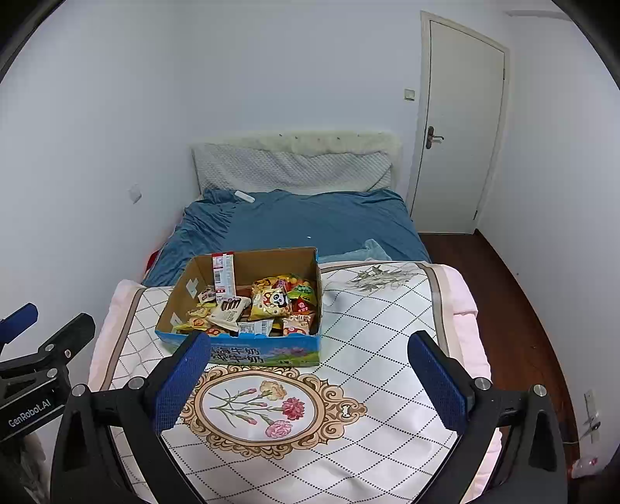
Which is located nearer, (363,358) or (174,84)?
(363,358)

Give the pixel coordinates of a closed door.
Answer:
(458, 127)

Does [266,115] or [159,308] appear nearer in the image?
[159,308]

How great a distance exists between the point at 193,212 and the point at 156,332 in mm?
1249

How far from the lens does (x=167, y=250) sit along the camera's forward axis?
1183 millimetres

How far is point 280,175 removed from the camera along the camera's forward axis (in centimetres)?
166.1

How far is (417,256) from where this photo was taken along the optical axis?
1146 millimetres

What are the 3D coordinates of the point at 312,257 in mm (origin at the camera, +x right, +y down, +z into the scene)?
(10, -11, 584)

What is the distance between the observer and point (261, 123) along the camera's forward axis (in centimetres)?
148.7

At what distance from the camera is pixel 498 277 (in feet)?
5.224

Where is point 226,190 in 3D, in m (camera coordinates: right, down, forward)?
(-0.622, -0.538, 1.676)

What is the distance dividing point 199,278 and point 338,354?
1.371 ft

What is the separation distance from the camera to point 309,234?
134.6cm

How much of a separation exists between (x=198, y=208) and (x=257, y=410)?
1.451 m

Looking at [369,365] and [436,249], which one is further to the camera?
[436,249]

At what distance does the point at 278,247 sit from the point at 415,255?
72.6 centimetres

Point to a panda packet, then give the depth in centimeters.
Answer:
[272, 302], 49.0 centimeters

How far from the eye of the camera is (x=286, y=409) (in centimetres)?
38.7

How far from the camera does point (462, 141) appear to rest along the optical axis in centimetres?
147.4
